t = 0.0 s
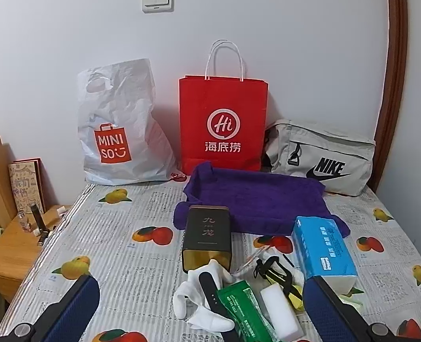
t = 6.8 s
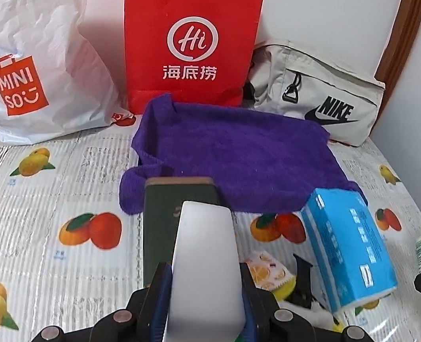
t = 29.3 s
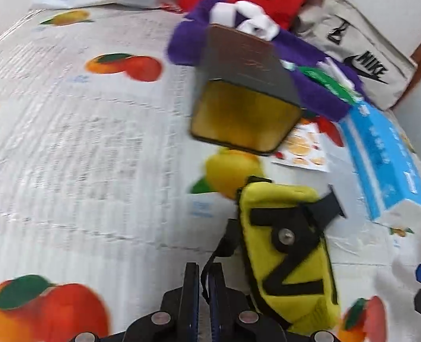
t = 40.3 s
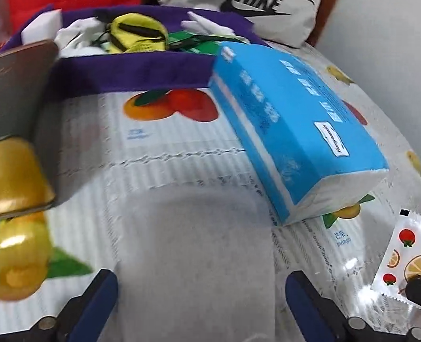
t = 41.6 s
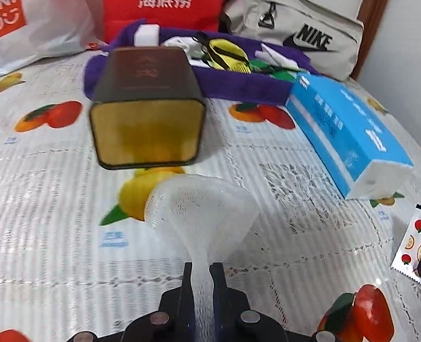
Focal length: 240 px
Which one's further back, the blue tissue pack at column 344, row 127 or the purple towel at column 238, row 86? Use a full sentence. As for the blue tissue pack at column 344, row 127 and the purple towel at column 238, row 86, the farther away is the purple towel.
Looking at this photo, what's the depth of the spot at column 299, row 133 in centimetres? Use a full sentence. The camera sees the spot at column 299, row 133 at a depth of 27.3 cm.
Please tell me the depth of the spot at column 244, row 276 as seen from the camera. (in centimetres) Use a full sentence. The distance from the camera to the spot at column 244, row 276 is 13.9 cm.
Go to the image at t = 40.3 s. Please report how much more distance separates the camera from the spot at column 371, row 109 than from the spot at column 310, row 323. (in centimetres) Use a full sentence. The front-to-back separation from the spot at column 310, row 323 back to the spot at column 371, row 109 is 28.9 cm.
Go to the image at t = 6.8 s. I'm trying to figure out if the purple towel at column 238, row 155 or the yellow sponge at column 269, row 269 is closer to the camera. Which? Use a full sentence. Of the purple towel at column 238, row 155 and the yellow sponge at column 269, row 269, nearest the camera position is the yellow sponge.
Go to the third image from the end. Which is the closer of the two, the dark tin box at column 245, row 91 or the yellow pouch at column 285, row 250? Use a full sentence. Looking at the dark tin box at column 245, row 91 and the yellow pouch at column 285, row 250, the camera sits closer to the yellow pouch.
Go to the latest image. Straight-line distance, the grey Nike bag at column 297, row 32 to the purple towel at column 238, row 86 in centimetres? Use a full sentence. The estimated distance from the purple towel at column 238, row 86 to the grey Nike bag at column 297, row 32 is 28.0 cm.
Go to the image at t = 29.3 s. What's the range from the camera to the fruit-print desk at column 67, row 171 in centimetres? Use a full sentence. The camera's distance to the fruit-print desk at column 67, row 171 comes out to 14.5 cm.
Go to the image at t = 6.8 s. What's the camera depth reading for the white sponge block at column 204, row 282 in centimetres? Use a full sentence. Looking through the camera, the white sponge block at column 204, row 282 is about 9.7 cm away.
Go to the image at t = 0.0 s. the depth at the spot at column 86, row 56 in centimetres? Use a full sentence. The z-distance from the camera to the spot at column 86, row 56 is 62.8 cm.
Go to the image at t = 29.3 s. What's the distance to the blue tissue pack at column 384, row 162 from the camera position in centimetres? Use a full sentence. From the lens, the blue tissue pack at column 384, row 162 is about 22.4 cm away.
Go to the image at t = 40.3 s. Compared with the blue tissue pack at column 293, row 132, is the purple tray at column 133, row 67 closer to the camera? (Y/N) N
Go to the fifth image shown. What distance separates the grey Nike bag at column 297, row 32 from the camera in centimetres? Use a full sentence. The grey Nike bag at column 297, row 32 is at a depth of 42.5 cm.
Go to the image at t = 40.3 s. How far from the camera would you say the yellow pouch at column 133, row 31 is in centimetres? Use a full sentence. Along the camera's viewing axis, the yellow pouch at column 133, row 31 is 24.1 cm out.
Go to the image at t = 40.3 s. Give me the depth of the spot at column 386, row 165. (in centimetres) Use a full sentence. The spot at column 386, row 165 has a depth from the camera of 14.6 cm.
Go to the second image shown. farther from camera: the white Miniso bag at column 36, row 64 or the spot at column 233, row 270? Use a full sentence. Ranking the white Miniso bag at column 36, row 64 and the spot at column 233, row 270 by depth, the farther comes out as the white Miniso bag at column 36, row 64.
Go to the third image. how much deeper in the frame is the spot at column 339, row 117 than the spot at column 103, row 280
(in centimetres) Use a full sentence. How much farther the spot at column 339, row 117 is than the spot at column 103, row 280 from the camera: 19.4 cm.
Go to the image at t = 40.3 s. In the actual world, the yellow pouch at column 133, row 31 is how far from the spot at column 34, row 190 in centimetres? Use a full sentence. The spot at column 34, row 190 lies at a distance from the yellow pouch at column 133, row 31 of about 21.9 cm.
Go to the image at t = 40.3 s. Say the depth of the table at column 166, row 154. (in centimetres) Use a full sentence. The distance from the camera to the table at column 166, row 154 is 17.2 cm.
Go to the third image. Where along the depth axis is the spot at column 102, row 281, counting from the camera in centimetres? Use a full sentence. The distance between the lens and the spot at column 102, row 281 is 11.5 cm.
